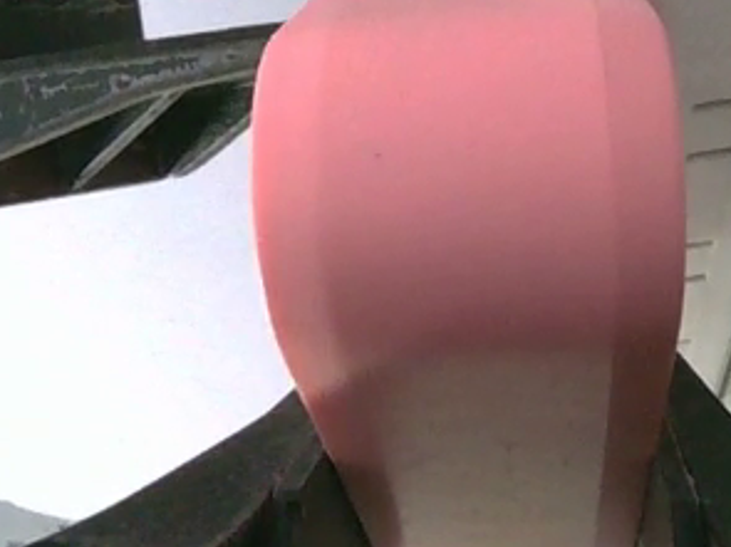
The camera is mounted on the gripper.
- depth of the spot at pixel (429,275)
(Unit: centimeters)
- 8.5 cm
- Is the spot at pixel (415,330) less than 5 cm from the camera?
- no
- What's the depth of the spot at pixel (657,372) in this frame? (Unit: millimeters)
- 90 mm
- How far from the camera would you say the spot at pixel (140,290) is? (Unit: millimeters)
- 881 mm
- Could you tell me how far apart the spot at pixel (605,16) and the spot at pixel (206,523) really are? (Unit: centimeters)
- 4.9 cm
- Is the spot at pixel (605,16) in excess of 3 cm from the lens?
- yes
